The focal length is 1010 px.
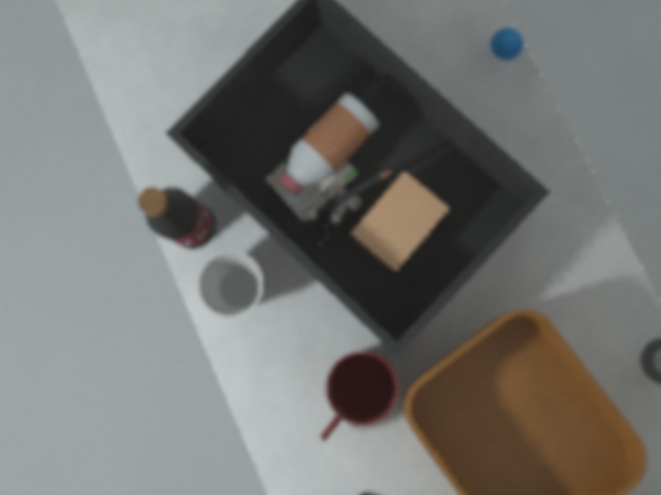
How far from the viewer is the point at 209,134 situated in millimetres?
1308

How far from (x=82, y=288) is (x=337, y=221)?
0.924m

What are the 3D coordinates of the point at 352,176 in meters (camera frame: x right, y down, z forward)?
(0.028, -0.089, 1.268)

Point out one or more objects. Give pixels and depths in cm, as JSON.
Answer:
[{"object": "box", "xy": [399, 221], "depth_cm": 124.0}, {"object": "mug", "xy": [360, 389], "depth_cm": 127.8}, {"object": "bottle", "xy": [328, 144], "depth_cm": 120.5}]

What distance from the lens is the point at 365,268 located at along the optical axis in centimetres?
129.3

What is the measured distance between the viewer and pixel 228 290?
4.266 feet

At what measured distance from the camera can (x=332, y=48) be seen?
1324mm

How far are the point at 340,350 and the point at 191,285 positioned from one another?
206 mm

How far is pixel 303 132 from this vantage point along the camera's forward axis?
4.316 feet

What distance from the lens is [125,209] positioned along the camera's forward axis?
80.88 inches

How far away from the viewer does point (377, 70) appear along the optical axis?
1298mm

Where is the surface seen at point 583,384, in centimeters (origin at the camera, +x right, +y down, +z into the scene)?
(30.5, 16.5, 124.7)

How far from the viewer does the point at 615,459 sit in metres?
1.251
